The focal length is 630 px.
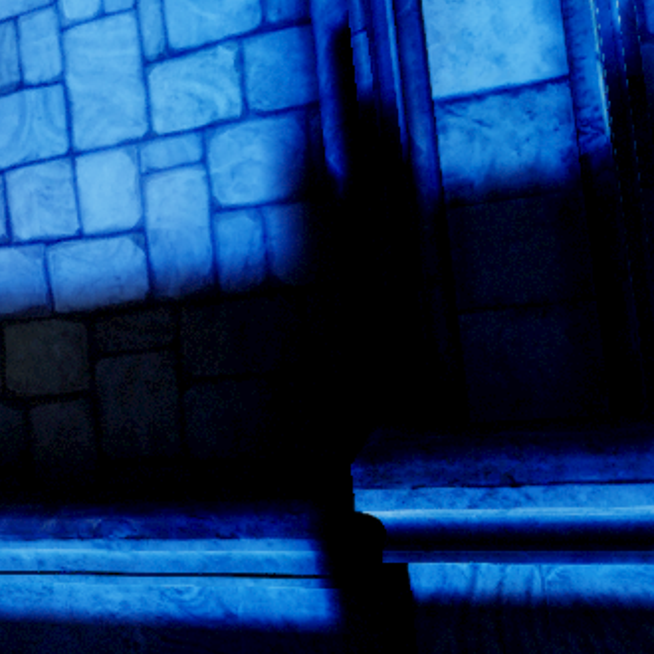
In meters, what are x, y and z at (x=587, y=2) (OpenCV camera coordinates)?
(0.73, -0.93, 1.89)

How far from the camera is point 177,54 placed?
2.52 m

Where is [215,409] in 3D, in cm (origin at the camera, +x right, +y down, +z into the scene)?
(-46, 33, 251)

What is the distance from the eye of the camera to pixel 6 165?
8.69 feet

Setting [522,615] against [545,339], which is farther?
[545,339]

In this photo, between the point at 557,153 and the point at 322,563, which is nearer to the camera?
the point at 557,153

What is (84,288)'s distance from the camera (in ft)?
8.55

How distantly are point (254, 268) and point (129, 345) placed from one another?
0.62m

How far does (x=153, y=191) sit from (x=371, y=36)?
104cm

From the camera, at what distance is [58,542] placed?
88.9 inches

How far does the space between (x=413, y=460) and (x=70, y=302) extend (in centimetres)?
168

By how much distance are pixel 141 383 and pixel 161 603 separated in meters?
0.84

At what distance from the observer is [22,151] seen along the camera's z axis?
2.63 metres

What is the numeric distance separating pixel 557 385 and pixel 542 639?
678 mm

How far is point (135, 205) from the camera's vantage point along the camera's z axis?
8.36ft

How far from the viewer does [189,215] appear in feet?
8.25

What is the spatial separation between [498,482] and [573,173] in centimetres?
92

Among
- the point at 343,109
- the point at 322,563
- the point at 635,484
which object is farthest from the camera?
the point at 343,109

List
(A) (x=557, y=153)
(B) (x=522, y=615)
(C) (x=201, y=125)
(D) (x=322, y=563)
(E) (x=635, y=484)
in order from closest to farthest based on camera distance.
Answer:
(E) (x=635, y=484) < (B) (x=522, y=615) < (A) (x=557, y=153) < (D) (x=322, y=563) < (C) (x=201, y=125)

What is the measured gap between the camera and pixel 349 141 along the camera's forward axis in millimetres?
2320

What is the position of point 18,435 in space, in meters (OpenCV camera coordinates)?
(-1.37, 0.48, 2.66)

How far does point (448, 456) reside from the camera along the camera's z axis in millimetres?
1681

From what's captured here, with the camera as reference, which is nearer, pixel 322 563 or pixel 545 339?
pixel 545 339
